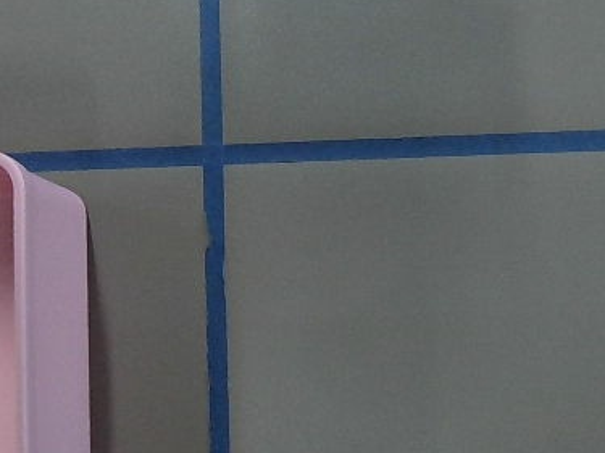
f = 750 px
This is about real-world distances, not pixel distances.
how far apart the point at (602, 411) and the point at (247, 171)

0.21 metres

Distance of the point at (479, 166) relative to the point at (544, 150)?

0.03 metres

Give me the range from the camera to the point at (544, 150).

0.37 metres

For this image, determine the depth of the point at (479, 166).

0.37 metres

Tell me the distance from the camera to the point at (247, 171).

0.37 metres

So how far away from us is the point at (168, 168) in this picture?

0.37 metres

